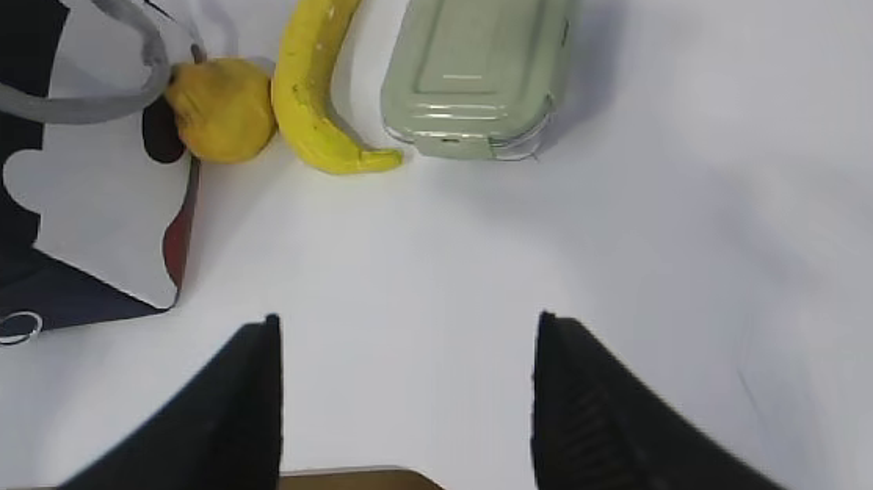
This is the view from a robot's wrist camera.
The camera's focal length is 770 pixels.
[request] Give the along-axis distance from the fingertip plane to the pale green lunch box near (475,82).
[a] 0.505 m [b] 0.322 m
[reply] b
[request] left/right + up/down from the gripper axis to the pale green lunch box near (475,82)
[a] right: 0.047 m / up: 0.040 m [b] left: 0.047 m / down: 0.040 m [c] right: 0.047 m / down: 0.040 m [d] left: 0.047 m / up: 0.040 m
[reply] c
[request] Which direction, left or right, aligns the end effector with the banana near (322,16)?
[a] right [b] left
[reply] b
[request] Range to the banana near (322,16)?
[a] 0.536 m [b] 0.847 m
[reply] a
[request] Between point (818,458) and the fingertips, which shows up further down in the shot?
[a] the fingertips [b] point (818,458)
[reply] b
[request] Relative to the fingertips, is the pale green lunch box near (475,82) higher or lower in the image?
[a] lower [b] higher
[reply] b
